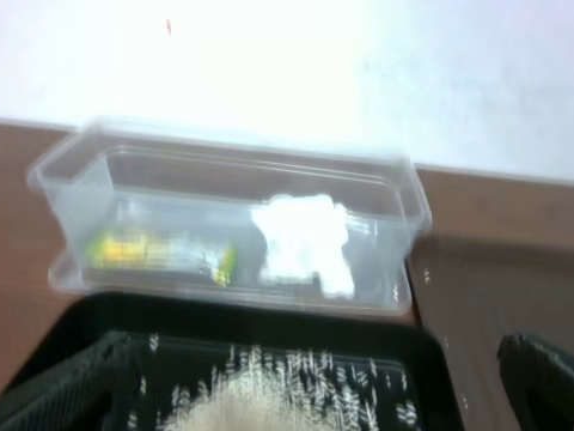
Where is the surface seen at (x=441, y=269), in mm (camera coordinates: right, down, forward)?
(166, 58, 404)

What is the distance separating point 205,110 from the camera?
1.947ft

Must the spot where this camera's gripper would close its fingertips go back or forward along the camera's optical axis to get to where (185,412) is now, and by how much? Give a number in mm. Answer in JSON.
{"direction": "forward", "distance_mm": 168}

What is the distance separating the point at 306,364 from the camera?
0.980ft

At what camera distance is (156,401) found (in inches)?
10.59

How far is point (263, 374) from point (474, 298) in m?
0.22

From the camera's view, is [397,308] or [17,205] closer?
[397,308]

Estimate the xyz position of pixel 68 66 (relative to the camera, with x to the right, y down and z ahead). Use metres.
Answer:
(-0.308, -0.211, 0.572)

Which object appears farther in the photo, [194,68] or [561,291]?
[194,68]

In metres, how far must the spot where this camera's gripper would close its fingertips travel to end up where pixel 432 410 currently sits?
0.22

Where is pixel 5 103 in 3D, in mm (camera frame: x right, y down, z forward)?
(-419, -167, 609)

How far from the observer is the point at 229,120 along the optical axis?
599 millimetres

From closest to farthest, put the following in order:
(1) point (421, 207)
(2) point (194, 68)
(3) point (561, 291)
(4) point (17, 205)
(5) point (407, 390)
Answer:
(5) point (407, 390)
(1) point (421, 207)
(3) point (561, 291)
(4) point (17, 205)
(2) point (194, 68)

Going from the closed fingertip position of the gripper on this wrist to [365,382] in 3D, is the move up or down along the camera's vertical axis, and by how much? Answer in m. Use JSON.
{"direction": "down", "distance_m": 0.092}

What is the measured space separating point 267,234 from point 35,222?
0.892ft

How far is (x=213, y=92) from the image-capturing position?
1.896 feet

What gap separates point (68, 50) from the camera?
1.839ft

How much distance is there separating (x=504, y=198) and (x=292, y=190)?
34.4 centimetres

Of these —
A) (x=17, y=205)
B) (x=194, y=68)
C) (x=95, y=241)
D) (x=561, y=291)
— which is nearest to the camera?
(x=95, y=241)

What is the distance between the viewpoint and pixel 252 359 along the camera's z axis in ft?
0.98

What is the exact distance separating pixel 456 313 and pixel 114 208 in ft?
1.03

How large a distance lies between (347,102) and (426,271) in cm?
29.0

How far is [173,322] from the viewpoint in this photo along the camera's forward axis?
12.09 inches

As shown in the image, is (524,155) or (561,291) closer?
(561,291)

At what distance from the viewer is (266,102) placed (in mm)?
580

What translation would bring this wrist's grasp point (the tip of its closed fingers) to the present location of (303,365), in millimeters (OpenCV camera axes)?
(6, 82, 204)

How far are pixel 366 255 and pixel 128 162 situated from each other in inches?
10.77
